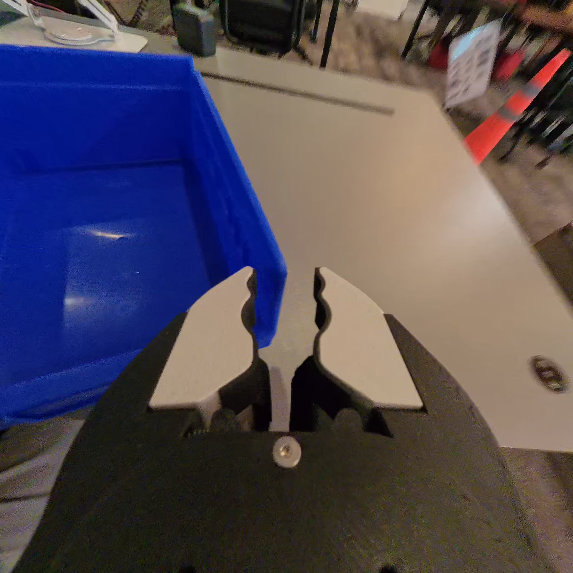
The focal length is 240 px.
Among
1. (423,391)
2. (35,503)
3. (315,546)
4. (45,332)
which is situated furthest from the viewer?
(35,503)

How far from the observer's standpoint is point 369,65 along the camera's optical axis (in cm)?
292.3

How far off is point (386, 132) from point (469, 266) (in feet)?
1.03

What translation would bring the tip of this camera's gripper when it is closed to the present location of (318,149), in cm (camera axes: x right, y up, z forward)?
(5.1, 21.1, 24.1)

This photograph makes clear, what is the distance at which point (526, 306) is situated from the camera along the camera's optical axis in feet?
0.90

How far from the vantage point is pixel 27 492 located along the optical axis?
8.85 inches

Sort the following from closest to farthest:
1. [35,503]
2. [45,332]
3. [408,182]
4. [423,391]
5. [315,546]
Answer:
[315,546]
[423,391]
[45,332]
[35,503]
[408,182]

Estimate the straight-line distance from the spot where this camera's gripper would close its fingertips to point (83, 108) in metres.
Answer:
0.29

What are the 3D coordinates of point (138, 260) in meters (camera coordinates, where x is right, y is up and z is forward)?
(-0.140, 0.025, 0.229)

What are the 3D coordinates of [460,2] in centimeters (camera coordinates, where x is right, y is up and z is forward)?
(201.1, 327.7, 277.2)

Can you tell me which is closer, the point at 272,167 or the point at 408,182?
the point at 272,167

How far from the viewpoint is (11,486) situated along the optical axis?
22.2 centimetres

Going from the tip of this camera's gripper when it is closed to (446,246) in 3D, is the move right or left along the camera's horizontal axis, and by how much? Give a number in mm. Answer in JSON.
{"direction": "right", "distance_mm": 206}

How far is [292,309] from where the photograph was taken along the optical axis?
0.747 feet

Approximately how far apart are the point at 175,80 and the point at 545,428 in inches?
18.95

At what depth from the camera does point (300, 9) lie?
1.58m

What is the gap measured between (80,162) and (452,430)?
39.5cm

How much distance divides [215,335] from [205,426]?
0.03 metres

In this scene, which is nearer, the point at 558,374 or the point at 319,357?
the point at 319,357

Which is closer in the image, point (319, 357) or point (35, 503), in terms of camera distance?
point (319, 357)

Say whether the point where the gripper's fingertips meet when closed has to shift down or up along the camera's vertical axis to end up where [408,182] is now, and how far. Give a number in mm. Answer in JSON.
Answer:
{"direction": "up", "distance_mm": 154}

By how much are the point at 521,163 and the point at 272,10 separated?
2369 mm

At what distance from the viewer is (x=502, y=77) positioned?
339.1 cm

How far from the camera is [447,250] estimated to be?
0.31 metres

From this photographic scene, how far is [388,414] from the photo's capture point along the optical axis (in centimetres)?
6.1

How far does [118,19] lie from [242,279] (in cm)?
333.5

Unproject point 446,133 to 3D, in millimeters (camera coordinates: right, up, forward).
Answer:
(329, 313, 493)
